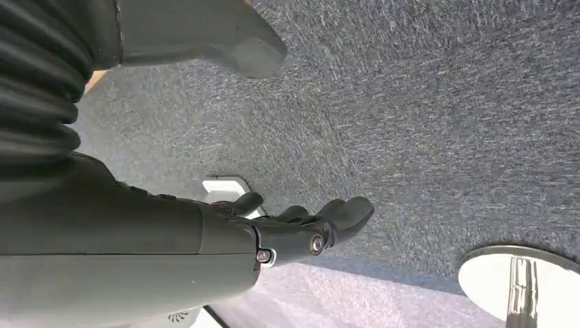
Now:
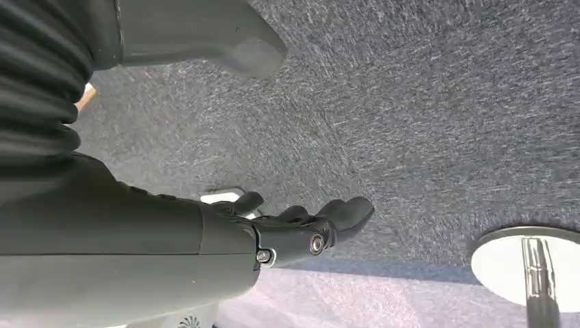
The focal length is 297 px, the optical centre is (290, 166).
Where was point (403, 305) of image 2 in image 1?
[389, 306]
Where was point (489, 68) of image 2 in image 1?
[494, 89]
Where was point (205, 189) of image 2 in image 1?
[208, 174]
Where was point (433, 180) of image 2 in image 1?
[430, 191]
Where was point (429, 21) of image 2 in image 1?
[440, 36]
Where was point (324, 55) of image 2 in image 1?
[333, 58]
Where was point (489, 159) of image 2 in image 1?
[486, 177]
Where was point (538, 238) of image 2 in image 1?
[527, 259]
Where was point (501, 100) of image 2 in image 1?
[503, 121]
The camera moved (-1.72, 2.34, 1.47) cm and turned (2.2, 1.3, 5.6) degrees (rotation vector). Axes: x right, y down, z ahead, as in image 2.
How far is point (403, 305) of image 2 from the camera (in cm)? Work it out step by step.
Same point in image 1: (389, 306)
Lens distortion: small
Without the rotation = (389, 306) rotated by (-2.2, -1.3, -5.6) degrees = (397, 309)
Parallax in x = 397 − 403 = -6 px, too small to triangulate
Depth by eye ≈ 125.2 cm
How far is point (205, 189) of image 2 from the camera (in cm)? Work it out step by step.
Same point in image 1: (208, 174)
Lens distortion: small
Without the rotation = (208, 174) rotated by (-2.2, -1.3, -5.6) degrees = (202, 194)
Parallax in y = 194 − 189 = 5 px, too small to triangulate
Depth by eye ≈ 132.4 cm
